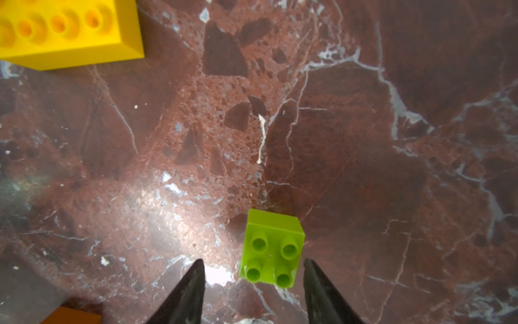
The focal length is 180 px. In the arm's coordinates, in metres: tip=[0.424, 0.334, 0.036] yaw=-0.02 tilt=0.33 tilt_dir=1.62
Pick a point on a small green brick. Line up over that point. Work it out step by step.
Small green brick: pixel (271, 250)
Spot straight below the gripper: (254, 263)
Error right in the image ≈ 0.010 m
Error up in the image ≈ 0.006 m
Image right, in the arm's axes = (cos(yaw), sin(yaw)) = (cos(-0.02), sin(-0.02)) = (1.000, -0.020)
Image up, in the arm's axes = (-sin(yaw), cos(yaw)) = (0.020, 1.000)
Move = error right × image right + error up × image up = 0.010 × (1.000, -0.020) + 0.006 × (0.020, 1.000) = (0.010, 0.006) m
Target = tip + move = (0.424, 0.334) + (0.010, 0.006) = (0.434, 0.340) m
Length of the move = √(0.010² + 0.006²) = 0.012 m
Lined up before moving (within 0.02 m)? 0.012 < 0.02, so yes
